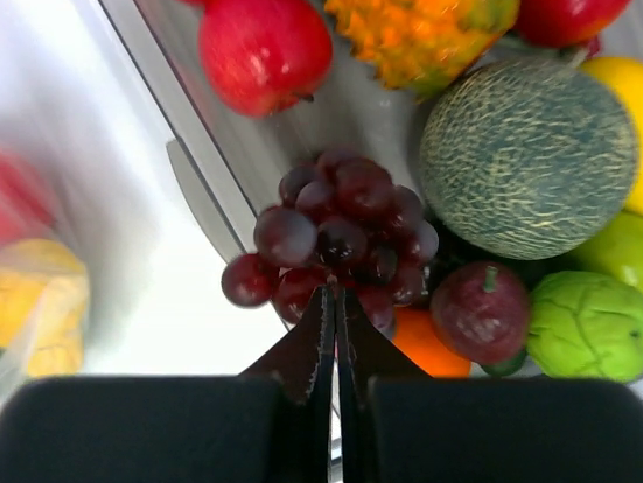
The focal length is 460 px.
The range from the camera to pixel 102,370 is 14.7 inches.
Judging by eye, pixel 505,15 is 9.2 inches from the camera.
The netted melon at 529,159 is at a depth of 8.6 inches.
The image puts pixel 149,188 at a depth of 13.6 inches.
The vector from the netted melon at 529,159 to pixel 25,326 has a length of 10.9 inches.
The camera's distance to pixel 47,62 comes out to 12.9 inches.
